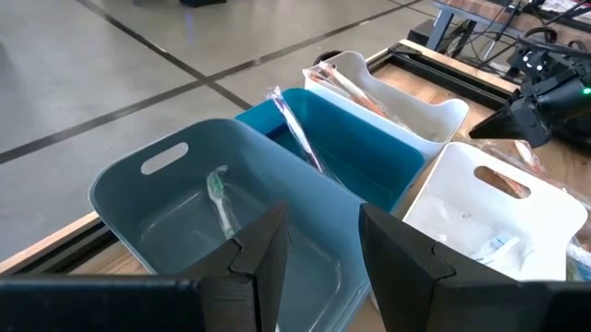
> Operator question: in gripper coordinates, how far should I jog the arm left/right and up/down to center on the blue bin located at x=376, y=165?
right by 86 millimetres and down by 66 millimetres
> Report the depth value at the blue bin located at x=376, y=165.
366 millimetres
